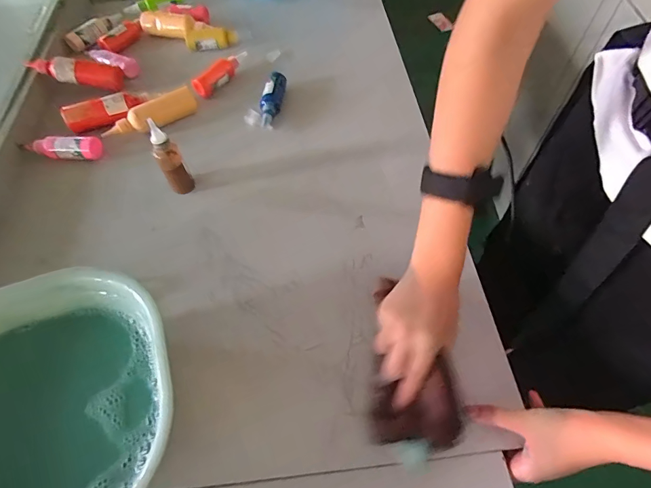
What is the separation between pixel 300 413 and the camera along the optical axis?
39.2 centimetres

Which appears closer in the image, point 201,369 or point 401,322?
point 401,322

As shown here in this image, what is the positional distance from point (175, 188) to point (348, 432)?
0.362 m

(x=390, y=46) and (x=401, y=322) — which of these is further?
(x=390, y=46)

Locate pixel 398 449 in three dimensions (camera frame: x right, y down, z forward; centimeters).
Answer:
(6.7, 18.9, 36.2)

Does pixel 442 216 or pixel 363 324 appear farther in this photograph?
pixel 363 324

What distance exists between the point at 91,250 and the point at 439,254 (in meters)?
0.415

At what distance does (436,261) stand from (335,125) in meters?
0.329

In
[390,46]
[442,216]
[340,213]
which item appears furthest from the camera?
[390,46]

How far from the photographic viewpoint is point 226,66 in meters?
0.641

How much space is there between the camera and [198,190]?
532 millimetres

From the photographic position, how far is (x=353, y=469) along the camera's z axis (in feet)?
1.177

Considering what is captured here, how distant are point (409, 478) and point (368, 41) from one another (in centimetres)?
64.1

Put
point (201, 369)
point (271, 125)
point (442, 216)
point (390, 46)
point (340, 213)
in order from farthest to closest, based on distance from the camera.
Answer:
point (390, 46) > point (271, 125) > point (340, 213) > point (201, 369) > point (442, 216)

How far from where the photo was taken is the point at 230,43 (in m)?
0.711

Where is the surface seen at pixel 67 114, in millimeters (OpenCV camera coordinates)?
(-374, -187, 569)

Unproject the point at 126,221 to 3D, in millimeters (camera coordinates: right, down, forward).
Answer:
(-258, -29, 509)

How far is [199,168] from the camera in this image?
1.802 feet

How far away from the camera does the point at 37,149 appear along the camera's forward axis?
0.560 meters

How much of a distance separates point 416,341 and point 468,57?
0.232 m

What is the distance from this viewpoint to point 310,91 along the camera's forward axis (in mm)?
633

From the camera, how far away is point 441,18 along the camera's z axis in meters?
1.917

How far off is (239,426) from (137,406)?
96mm
